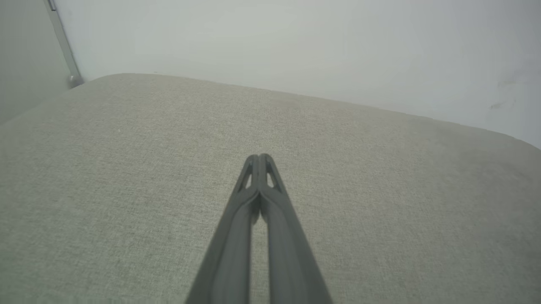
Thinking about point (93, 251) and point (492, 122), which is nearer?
point (93, 251)

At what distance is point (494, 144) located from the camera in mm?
415

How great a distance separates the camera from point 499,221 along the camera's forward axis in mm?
240

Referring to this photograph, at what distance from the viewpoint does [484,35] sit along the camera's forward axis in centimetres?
54.1

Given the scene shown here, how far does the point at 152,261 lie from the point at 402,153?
0.35 meters

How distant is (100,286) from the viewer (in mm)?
146

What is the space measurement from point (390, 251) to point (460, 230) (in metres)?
0.10

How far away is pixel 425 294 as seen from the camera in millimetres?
173

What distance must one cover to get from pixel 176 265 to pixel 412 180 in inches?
11.46

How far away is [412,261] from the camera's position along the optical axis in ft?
0.63

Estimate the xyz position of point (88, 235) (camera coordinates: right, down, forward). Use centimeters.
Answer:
(-15.7, 7.8, 16.9)

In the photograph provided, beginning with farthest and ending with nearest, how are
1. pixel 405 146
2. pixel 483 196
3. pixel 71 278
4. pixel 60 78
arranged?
pixel 60 78 > pixel 405 146 > pixel 483 196 > pixel 71 278

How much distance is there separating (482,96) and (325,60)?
0.53 meters

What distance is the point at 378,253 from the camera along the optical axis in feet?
0.64

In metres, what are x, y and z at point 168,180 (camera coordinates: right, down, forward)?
(-0.111, 0.038, 0.220)

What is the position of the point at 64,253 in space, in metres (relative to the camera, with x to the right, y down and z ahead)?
(-0.167, 0.088, 0.155)

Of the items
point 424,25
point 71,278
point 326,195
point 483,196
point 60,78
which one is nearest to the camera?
point 71,278

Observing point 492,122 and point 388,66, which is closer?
point 388,66

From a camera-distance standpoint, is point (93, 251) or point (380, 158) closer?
point (93, 251)

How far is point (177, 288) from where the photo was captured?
0.15 metres

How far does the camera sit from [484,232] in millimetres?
226

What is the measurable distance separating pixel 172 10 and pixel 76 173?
533mm

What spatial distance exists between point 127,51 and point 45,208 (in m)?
0.62
